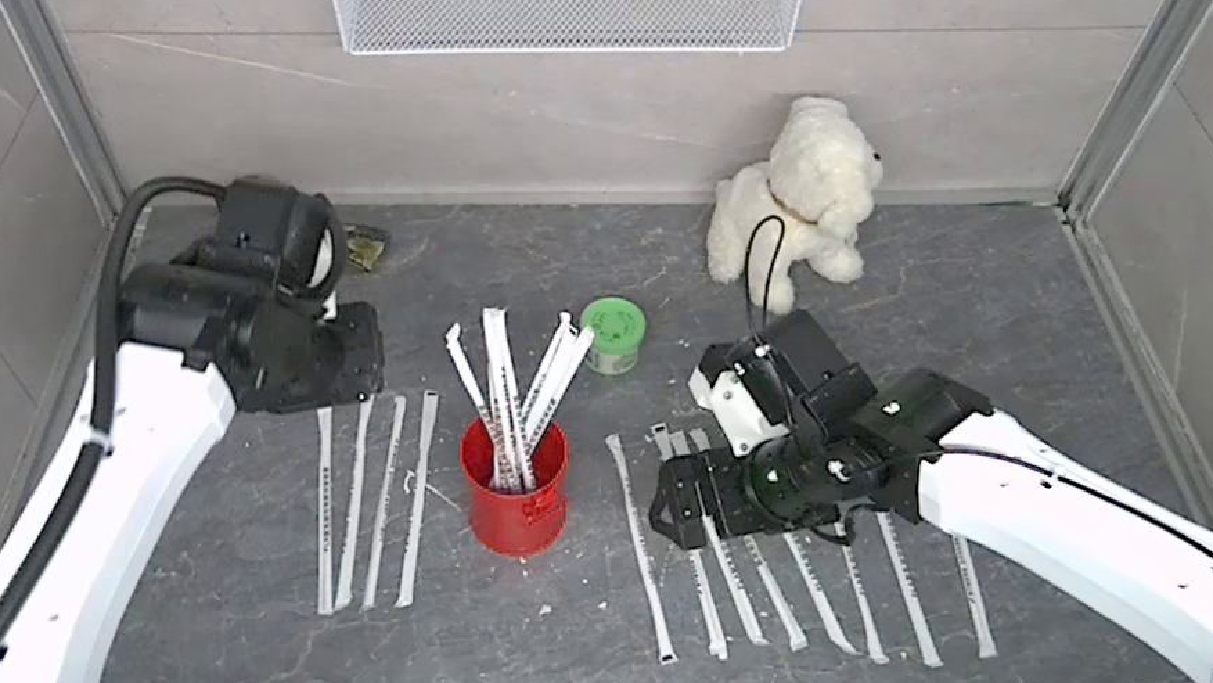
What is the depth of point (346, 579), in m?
0.923
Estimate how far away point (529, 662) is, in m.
0.876
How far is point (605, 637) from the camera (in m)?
0.896
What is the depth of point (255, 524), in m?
0.964
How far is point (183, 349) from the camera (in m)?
0.509
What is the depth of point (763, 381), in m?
0.672
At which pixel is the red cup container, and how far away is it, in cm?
(519, 524), 88.7 cm
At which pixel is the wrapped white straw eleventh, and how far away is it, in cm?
(367, 405), 103.9 cm
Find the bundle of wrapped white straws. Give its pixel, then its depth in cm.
(513, 416), 89.6 cm
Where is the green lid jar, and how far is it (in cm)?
(618, 327), 105.0 cm
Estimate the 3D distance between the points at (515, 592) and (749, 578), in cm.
21.4
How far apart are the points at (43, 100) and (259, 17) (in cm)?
26.3
